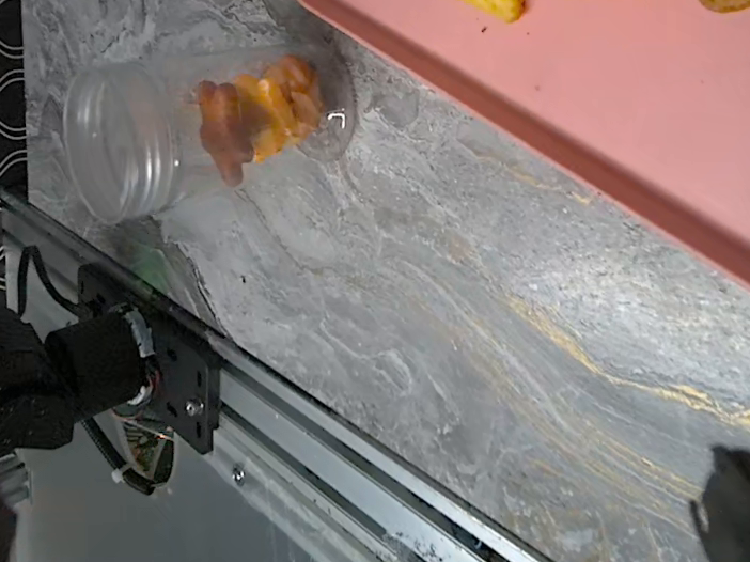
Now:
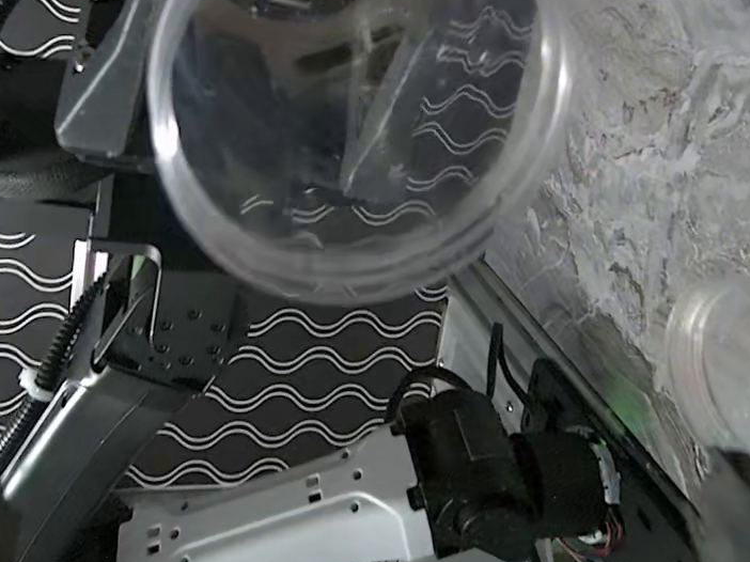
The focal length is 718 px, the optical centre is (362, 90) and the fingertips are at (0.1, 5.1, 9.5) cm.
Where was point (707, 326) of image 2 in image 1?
[100, 118]
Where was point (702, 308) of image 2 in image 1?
[92, 102]
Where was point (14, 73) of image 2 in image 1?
out of view
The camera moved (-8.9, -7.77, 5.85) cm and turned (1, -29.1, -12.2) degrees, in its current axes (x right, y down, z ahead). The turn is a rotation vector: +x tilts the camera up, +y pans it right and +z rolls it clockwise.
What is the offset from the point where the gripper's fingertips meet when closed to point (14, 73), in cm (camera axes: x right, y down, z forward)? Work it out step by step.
Same point in image 1: out of view, so can't triangulate
Depth by eye ≈ 29.2 cm
Right of the camera = (x − centre x) × depth / focal length = (14 − 362) × 29.2 / 718 = -14.2 cm
Down from the camera = (y − centre y) × depth / focal length = (73 − 90) × 29.2 / 718 = -0.7 cm
From the fingertips = (right, down, depth) − fingertips = (-14.2, -0.7, 29.2) − (0.1, 5.1, 9.5) = (-14.3, -5.8, 19.7) cm
If I closed now, would that point be between the fingertips? no
